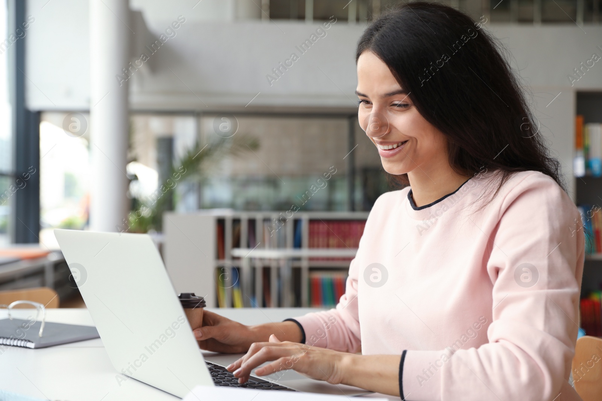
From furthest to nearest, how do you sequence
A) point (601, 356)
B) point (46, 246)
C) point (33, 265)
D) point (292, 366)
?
point (46, 246) → point (33, 265) → point (601, 356) → point (292, 366)

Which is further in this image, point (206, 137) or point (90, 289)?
point (206, 137)

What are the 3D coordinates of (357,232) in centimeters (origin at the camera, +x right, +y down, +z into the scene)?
(47, 27, 411)

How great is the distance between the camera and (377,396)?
2.87ft

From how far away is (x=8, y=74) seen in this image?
15.5 ft

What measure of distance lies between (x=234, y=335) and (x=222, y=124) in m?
4.08

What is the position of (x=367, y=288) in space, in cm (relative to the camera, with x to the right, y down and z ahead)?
(15, 20, 115)

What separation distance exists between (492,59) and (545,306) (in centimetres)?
52

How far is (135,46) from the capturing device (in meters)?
4.16

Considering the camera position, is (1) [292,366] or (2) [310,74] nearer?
(1) [292,366]

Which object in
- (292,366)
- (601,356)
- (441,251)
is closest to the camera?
(292,366)

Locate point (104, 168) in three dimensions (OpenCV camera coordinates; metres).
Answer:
(-1.56, -0.25, 3.93)

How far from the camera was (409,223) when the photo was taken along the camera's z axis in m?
1.15

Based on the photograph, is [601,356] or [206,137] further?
[206,137]

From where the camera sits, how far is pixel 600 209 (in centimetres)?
421

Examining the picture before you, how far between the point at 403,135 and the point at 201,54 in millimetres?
3772

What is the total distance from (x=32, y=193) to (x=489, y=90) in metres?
5.15

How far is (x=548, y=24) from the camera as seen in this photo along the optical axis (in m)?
4.74

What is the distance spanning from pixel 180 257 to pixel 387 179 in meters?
2.76

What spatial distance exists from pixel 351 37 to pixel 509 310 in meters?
4.05

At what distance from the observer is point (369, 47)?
108 centimetres

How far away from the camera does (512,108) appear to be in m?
1.04

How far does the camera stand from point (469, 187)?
1.06m
